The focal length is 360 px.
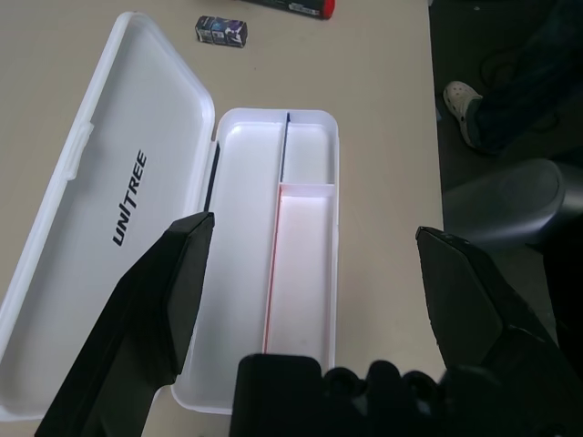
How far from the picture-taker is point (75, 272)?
156 millimetres

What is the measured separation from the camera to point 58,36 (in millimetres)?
333

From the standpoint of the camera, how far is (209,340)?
206 mm

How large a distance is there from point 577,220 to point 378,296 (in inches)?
10.48

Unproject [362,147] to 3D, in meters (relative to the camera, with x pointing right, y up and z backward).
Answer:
(0.052, 0.053, -0.259)

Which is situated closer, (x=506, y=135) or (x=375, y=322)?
(x=375, y=322)

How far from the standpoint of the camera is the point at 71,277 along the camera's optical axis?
15.4 cm

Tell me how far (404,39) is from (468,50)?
1375 millimetres

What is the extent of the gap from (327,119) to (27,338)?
0.701ft

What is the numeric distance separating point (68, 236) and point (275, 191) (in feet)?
0.421

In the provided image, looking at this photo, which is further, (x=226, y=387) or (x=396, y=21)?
(x=396, y=21)

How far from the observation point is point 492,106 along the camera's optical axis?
3.495 feet

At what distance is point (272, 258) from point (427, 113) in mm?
160

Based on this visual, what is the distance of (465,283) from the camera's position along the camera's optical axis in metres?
0.089

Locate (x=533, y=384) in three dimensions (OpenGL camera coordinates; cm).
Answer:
(4.5, -3.1, -6.6)

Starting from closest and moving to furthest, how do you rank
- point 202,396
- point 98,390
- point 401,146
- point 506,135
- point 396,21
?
point 98,390, point 202,396, point 401,146, point 396,21, point 506,135

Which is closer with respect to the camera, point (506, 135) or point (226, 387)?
point (226, 387)

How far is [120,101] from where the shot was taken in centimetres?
18.8

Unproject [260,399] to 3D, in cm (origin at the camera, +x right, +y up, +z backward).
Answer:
(-0.5, -2.8, -5.7)

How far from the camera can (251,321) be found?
21.0 cm

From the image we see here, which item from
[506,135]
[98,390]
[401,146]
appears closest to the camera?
[98,390]

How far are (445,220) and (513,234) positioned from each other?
78 mm

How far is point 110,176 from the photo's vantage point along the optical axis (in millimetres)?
179
